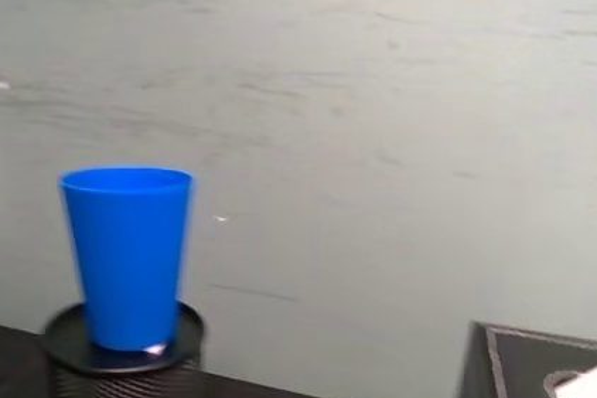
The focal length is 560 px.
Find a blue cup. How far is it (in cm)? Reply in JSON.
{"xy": [126, 210], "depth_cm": 24.1}
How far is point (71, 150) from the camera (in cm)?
73.5
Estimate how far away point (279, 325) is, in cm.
70.5
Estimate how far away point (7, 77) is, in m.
0.736
